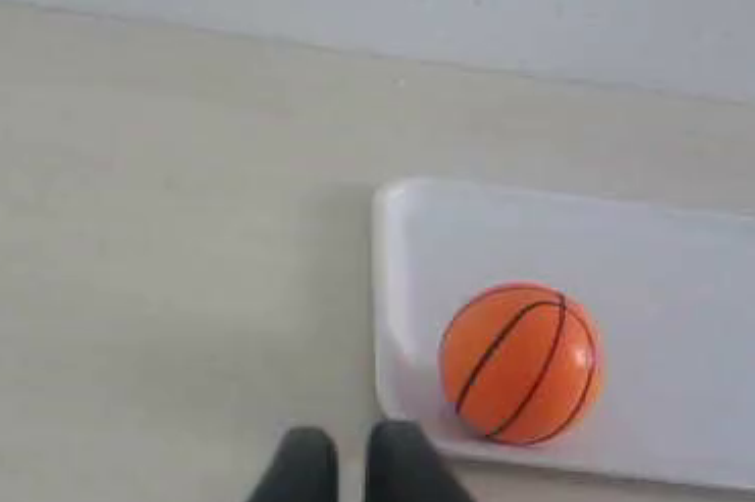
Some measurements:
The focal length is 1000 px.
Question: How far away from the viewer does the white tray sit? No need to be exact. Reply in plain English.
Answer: About 45 cm.

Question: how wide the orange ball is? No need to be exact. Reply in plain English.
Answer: About 6 cm across.

